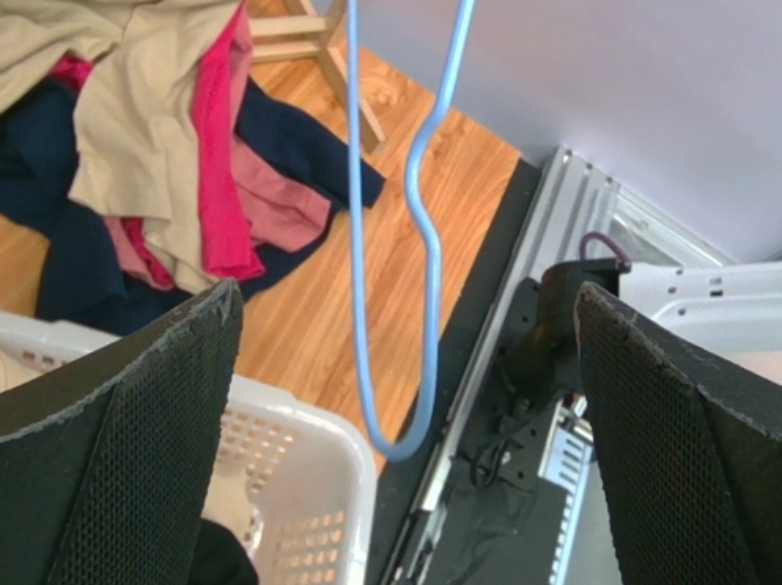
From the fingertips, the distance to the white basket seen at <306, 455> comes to 311 mm.
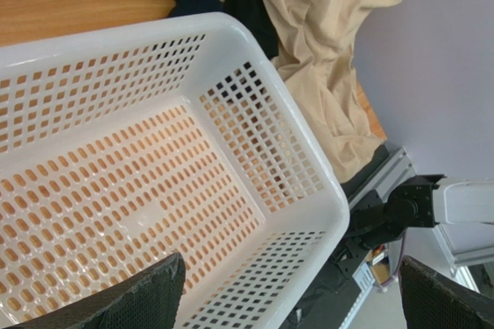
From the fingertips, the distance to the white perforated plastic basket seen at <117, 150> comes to 287 mm.
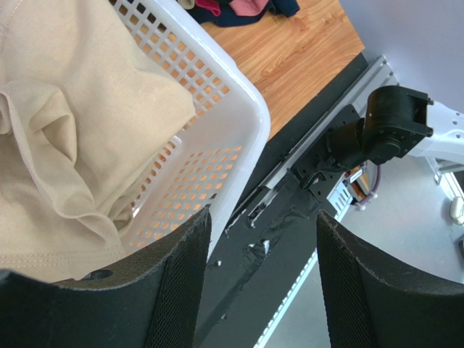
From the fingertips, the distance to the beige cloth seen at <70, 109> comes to 163 mm.
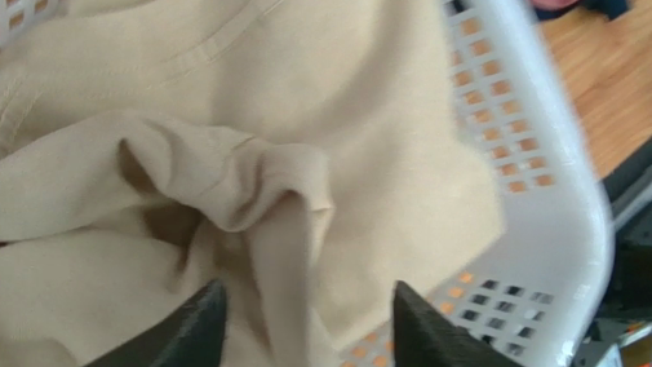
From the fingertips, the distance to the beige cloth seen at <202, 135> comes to 55 mm.
